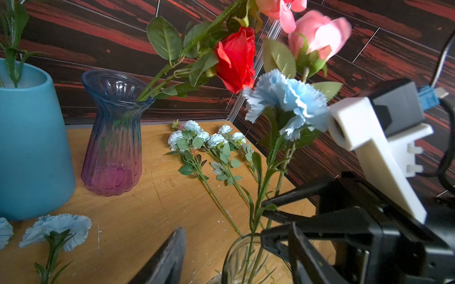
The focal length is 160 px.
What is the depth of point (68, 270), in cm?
23.5
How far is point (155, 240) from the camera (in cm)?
31.4
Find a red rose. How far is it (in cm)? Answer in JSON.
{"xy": [236, 49], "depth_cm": 17.2}
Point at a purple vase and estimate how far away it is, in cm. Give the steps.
Pixel: (112, 162)
Edges: (117, 194), (118, 72)
Apparent size = sqrt((118 - 117)^2 + (194 - 72)^2) = 122 px
Real size ≈ 22.5 cm
Distance from the camera = focal length * real size / apparent size = 160 * 22.5 / 122 = 29.5 cm
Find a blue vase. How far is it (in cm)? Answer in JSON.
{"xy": [51, 176], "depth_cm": 23.6}
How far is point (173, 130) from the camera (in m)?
0.58
